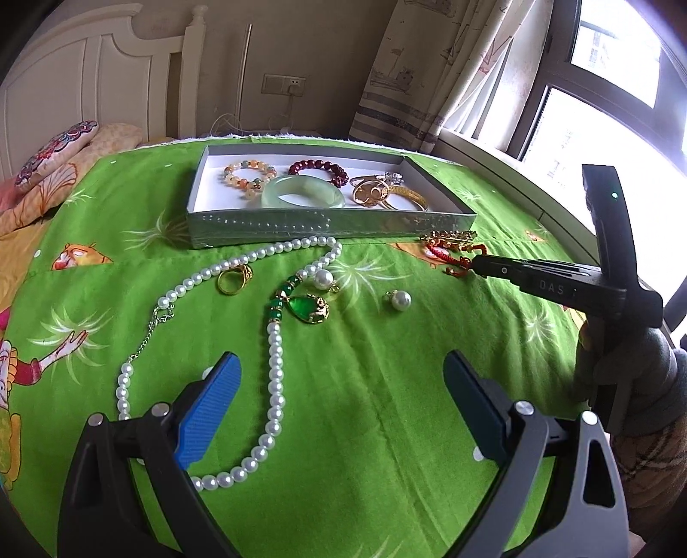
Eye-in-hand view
Tell me the coordinates of the green pendant in the camera's frame of reference, where the axes are x right, y down, z forward, in centimeters.
Answer: (-1.9, 1.6, 16.0)
